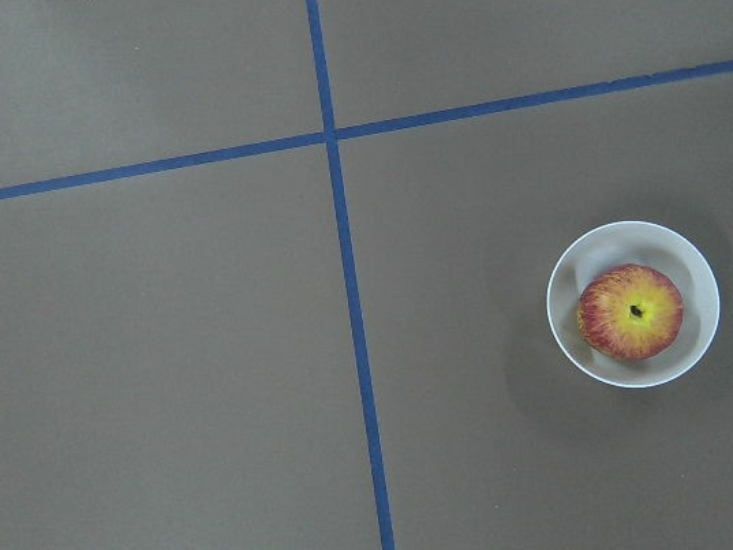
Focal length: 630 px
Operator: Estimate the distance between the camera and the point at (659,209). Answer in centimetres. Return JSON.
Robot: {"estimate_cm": 50.5}
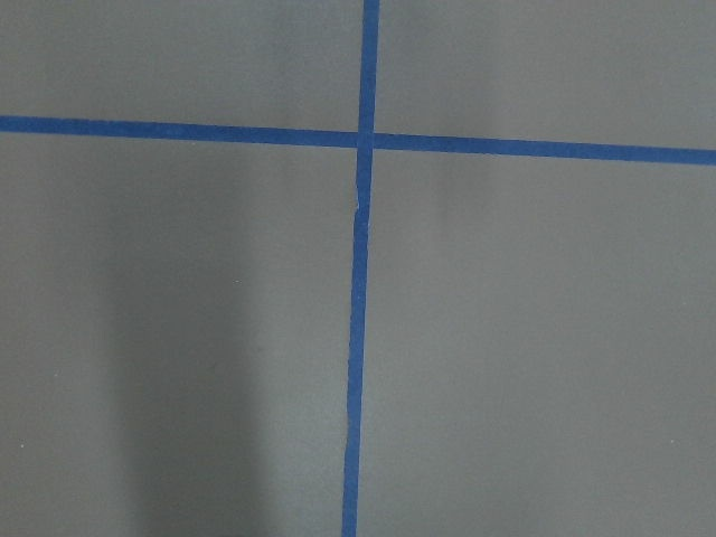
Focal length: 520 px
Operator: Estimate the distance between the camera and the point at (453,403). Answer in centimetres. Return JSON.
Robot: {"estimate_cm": 35.1}
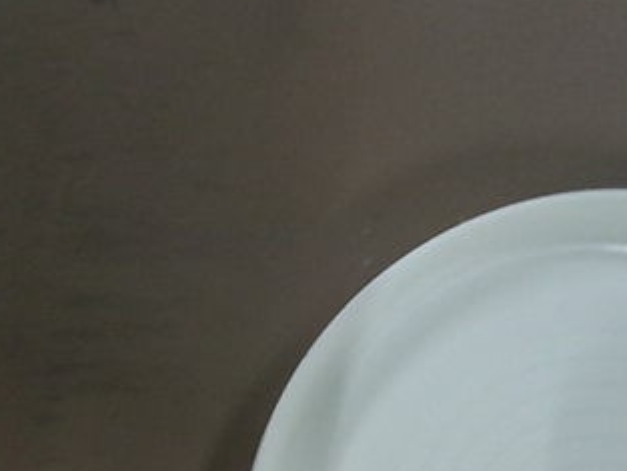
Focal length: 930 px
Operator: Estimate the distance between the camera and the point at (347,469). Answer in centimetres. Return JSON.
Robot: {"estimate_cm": 23.0}
